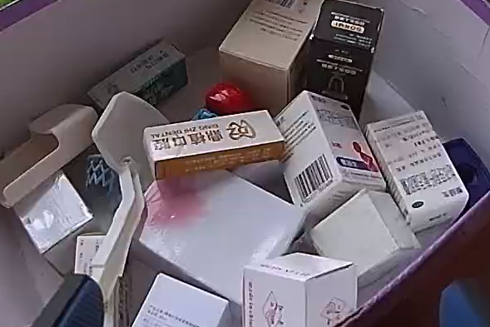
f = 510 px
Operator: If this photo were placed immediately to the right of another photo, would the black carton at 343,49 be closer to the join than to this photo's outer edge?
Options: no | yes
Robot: no
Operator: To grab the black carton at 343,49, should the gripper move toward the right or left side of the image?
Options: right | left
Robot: right
